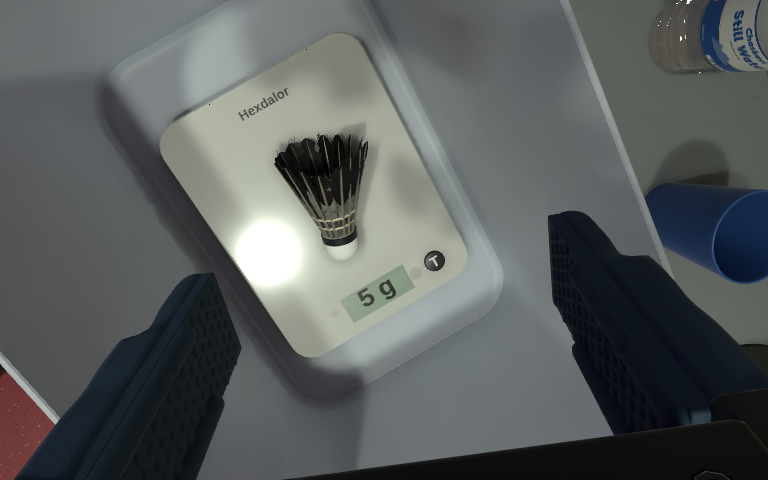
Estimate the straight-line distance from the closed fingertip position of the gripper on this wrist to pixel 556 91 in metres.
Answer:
0.139

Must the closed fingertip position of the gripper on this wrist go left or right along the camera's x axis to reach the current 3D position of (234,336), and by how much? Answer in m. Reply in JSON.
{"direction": "left", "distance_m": 0.045}

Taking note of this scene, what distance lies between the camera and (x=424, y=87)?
0.400 meters

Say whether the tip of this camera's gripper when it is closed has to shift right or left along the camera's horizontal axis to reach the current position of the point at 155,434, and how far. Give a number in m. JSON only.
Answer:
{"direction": "left", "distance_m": 0.048}

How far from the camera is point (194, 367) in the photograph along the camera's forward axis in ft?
0.421

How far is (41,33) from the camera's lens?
274mm

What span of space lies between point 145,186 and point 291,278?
0.429 feet

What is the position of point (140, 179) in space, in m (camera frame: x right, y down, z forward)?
(-0.184, -0.046, 0.395)

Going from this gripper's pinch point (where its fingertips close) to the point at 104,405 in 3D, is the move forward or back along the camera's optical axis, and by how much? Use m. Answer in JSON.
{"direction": "back", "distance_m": 0.051}

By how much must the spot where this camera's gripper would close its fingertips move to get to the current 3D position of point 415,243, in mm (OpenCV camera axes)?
(26, -10, 281)

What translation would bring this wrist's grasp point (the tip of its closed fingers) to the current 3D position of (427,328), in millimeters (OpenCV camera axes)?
(39, 67, 324)

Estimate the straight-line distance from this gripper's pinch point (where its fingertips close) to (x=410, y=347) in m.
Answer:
0.337

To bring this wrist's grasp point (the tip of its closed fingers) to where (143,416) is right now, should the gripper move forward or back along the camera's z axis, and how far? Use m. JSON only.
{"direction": "back", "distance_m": 0.052}

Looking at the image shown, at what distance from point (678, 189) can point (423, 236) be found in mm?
227

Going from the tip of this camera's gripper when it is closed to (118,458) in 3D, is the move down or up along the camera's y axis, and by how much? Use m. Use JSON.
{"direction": "down", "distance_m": 0.025}

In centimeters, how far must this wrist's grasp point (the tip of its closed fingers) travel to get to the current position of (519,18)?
14.8

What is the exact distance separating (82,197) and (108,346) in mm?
100

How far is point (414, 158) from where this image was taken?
41.7 cm

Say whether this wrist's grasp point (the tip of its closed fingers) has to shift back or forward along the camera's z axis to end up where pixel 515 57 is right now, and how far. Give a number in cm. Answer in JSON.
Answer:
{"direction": "forward", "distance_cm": 9.9}

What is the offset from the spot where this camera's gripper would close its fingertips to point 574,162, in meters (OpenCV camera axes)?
(0.093, -0.051, 0.103)
